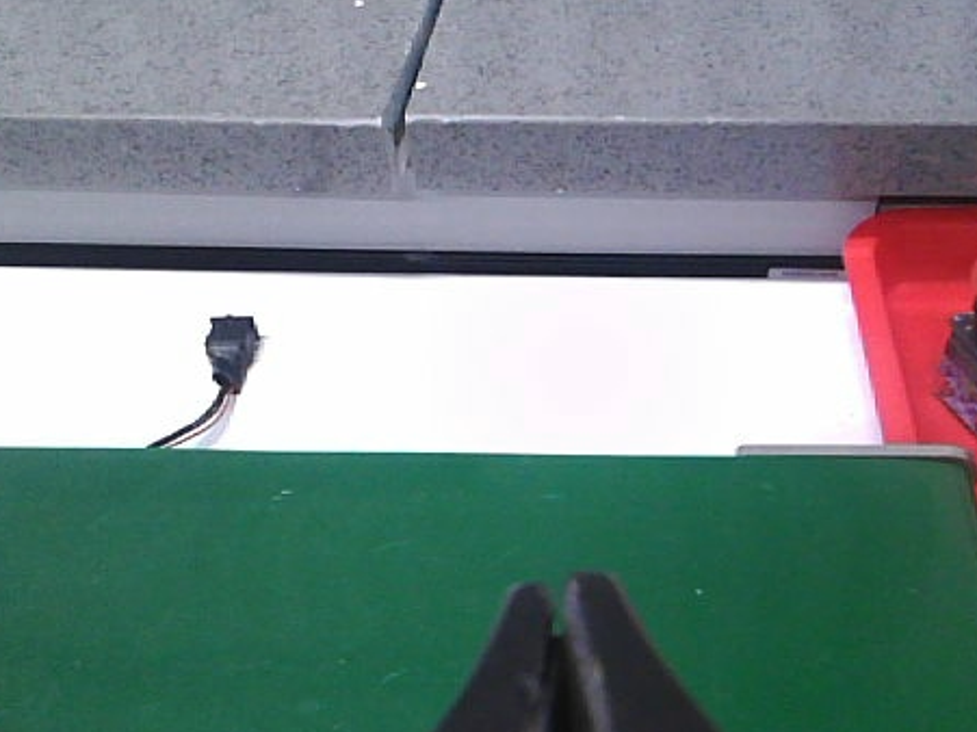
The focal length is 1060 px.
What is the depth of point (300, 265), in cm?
54.9
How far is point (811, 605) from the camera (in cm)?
31.9
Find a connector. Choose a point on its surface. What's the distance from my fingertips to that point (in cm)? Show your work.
Where the fingertips would meet: at (579, 666), depth ≈ 11.7 cm
Connector: at (235, 338), depth ≈ 49.1 cm
Ahead = object depth - fingertip depth = 49.1 - 11.7 = 37.4 cm
Right of the fingertips ≈ -14.9 cm
Down from the fingertips ≈ -4.8 cm
Total distance = √(ahead² + right² + down²) = √(37.4² + (-14.9)² + (-4.8)²) = 40.5 cm
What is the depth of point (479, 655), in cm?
31.3
